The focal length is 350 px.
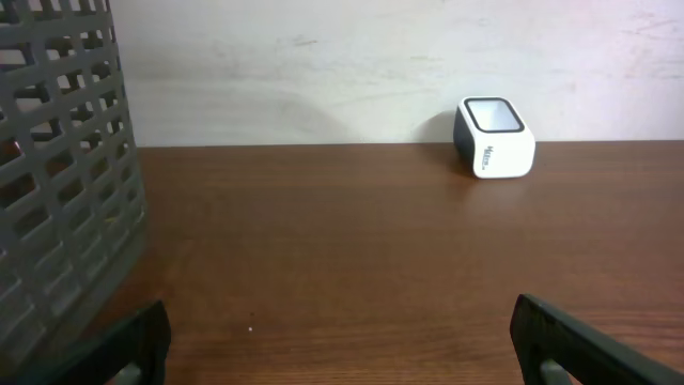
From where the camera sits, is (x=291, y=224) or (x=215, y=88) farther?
(x=215, y=88)

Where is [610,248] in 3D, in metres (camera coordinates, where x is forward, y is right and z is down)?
(0.381, 0.297, 0.061)

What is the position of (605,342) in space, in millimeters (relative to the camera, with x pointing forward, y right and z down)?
(68, 52, 29)

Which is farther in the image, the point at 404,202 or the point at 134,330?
the point at 404,202

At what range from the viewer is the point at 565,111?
2.002ft

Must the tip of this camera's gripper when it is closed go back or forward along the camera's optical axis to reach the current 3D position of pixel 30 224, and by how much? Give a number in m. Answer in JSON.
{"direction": "forward", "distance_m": 0.124}

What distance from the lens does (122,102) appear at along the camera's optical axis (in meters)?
0.308

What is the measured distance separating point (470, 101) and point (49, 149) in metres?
0.530

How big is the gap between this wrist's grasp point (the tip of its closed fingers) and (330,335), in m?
0.210

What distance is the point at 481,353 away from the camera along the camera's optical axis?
10.75 inches

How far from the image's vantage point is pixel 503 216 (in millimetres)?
435

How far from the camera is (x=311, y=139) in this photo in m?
0.633

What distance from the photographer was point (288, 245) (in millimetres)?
387

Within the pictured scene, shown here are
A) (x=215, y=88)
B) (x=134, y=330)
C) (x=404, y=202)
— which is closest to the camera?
(x=134, y=330)

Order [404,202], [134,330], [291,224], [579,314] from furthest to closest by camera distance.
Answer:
[404,202], [291,224], [579,314], [134,330]

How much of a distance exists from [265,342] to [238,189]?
0.855ft

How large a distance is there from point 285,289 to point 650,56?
0.684 meters

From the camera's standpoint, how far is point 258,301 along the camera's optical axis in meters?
0.319

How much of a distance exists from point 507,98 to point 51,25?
0.607 meters

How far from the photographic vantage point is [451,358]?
269 millimetres

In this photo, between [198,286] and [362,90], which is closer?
[198,286]

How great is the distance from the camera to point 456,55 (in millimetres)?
565

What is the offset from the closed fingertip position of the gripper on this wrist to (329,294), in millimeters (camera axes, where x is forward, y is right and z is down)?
(230, -12, 61)

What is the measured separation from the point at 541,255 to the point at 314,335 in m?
0.258

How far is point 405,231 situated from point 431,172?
16.3 centimetres

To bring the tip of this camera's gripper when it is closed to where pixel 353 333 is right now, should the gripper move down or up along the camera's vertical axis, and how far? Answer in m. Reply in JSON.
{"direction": "down", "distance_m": 0.083}

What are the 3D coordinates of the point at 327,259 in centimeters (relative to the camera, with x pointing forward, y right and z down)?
(36.8, -1.7, 6.9)
